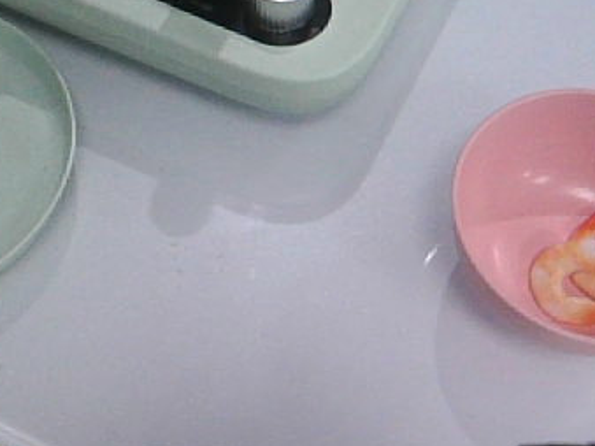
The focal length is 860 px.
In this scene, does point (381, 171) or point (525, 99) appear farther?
point (381, 171)

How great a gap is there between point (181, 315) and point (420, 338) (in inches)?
4.50

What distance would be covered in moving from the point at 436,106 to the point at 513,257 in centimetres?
10.4

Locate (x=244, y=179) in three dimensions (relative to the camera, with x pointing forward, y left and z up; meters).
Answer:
(0.452, 0.027, 0.022)

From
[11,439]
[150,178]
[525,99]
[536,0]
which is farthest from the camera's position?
[536,0]

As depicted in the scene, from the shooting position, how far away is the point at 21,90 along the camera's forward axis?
0.464 meters

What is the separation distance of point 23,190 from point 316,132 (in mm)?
151

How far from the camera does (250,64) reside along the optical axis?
41.4 centimetres

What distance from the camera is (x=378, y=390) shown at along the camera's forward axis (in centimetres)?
39.6

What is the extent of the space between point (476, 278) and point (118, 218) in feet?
0.593

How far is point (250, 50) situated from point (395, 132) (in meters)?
0.098

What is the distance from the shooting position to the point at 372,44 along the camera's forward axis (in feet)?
1.394

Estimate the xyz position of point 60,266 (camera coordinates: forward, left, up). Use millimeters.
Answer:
(422, 112, -21)

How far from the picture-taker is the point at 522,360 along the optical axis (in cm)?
40.5

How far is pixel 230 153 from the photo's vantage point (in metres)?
0.459

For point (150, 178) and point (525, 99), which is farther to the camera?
point (150, 178)

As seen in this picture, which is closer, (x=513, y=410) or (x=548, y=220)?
(x=513, y=410)

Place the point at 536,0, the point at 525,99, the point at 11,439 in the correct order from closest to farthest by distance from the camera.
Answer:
the point at 11,439 < the point at 525,99 < the point at 536,0

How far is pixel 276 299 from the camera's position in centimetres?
41.8

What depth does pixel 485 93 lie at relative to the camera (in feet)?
1.594

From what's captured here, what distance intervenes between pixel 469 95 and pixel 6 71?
0.810ft

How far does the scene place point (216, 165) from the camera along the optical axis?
455 millimetres

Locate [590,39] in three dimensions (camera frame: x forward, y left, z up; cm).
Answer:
(50.9, -17.3, 10.8)
